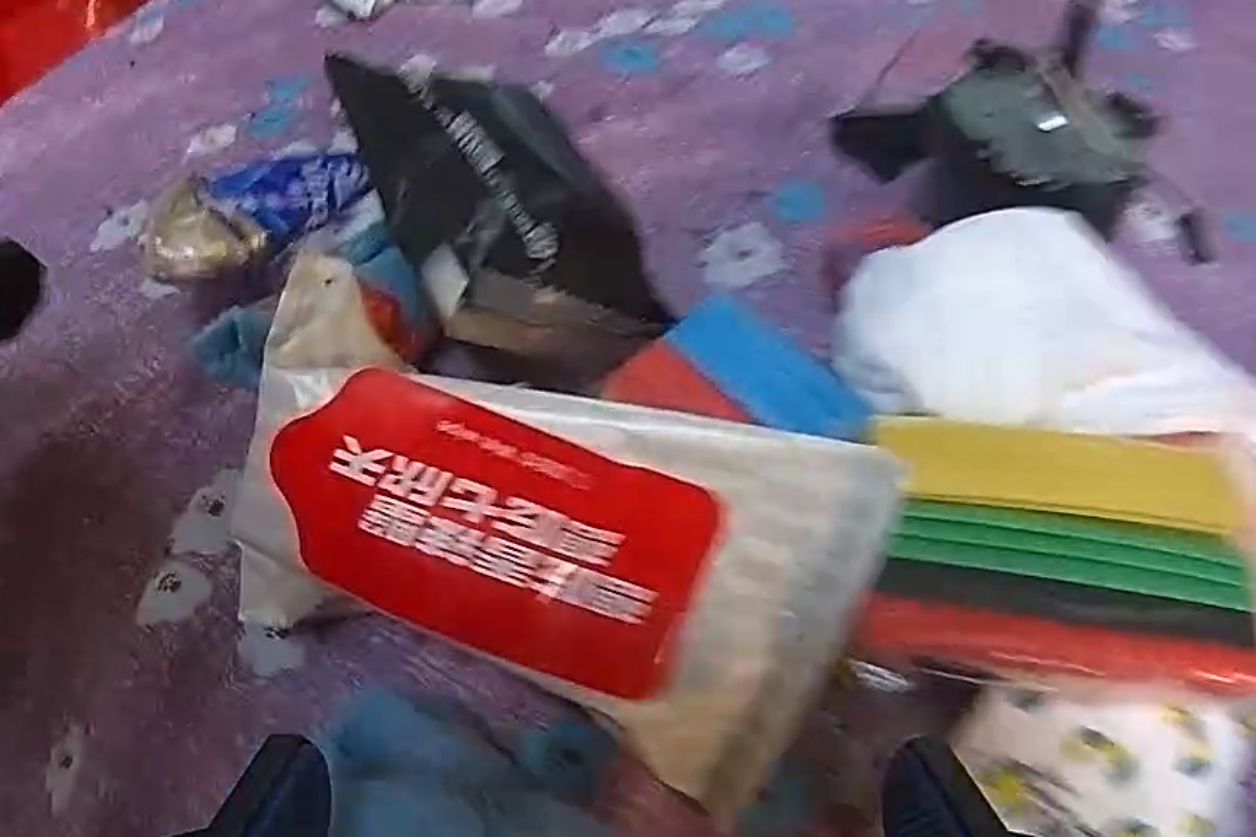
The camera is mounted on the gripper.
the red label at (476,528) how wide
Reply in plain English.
Maybe 40 millimetres.
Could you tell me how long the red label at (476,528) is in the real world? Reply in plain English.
I'd put the red label at (476,528) at 79 millimetres.
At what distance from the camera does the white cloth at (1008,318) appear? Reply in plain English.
Estimated at 166 millimetres.
